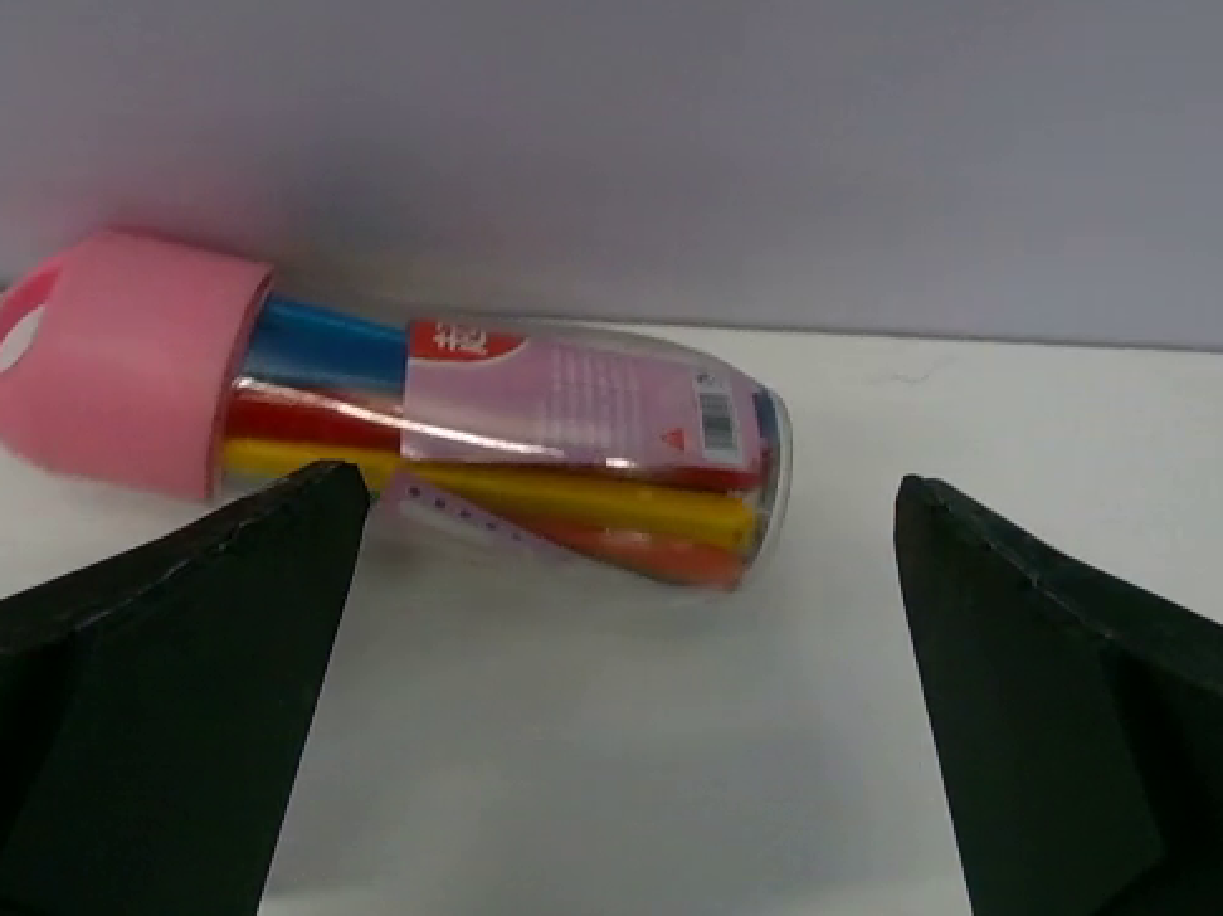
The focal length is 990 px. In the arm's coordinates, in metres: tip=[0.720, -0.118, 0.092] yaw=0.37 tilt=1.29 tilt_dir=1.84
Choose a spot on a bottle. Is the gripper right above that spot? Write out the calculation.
Bottle: at (167, 376)
Going straight down, the gripper lands at: (567, 545)
Offset right in the picture ≈ -0.070 m
Offset up in the picture ≈ 0.020 m
Picture right, in the arm's axes = (cos(yaw), sin(yaw)) = (cos(0.37), sin(0.37)) = (0.932, 0.362)
Picture up, in the arm's axes = (-sin(yaw), cos(yaw)) = (-0.362, 0.932)
Move = offset right × picture right + offset up × picture up = -0.070 × (0.932, 0.362) + 0.020 × (-0.362, 0.932) = (-0.072, -0.007) m
Goal = tip + move = (0.720, -0.118) + (-0.072, -0.007) = (0.648, -0.125) m
Length of the move = √((-0.072)² + (-0.007)²) = 0.072 m
Lined up (within 0.02 m)? 0.072 ≥ 0.02, so no
